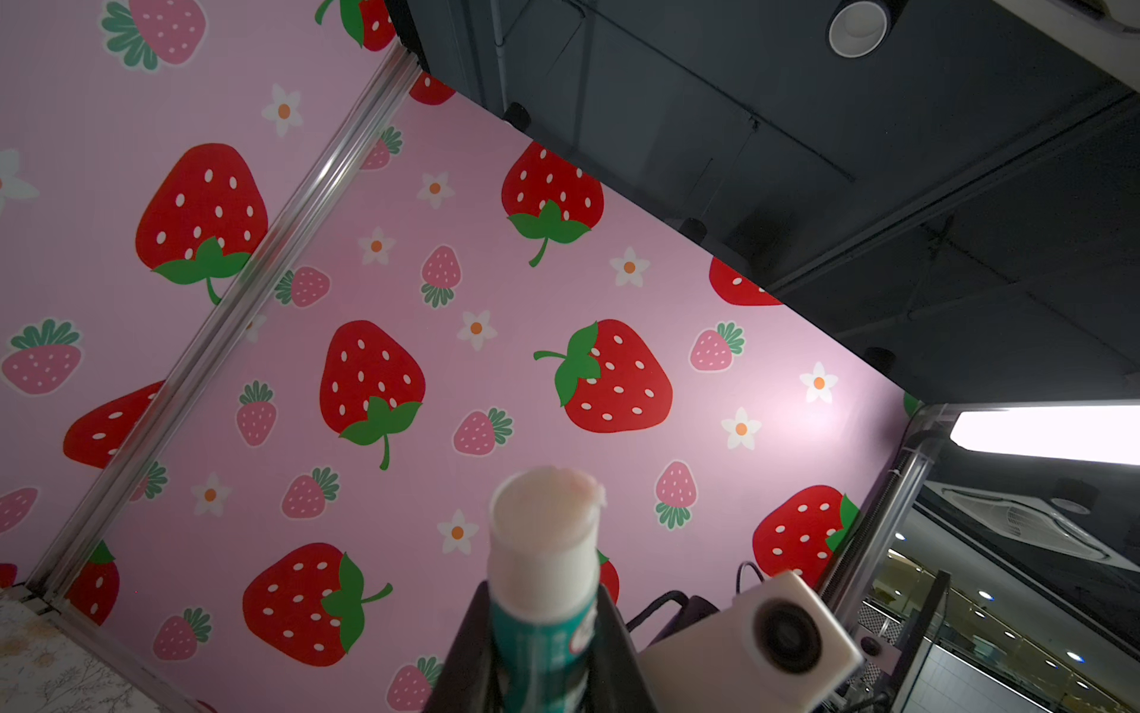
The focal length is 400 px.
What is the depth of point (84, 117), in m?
0.40
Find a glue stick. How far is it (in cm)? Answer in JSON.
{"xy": [548, 503], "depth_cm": 6.9}
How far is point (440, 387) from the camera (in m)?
0.63
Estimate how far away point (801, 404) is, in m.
0.63
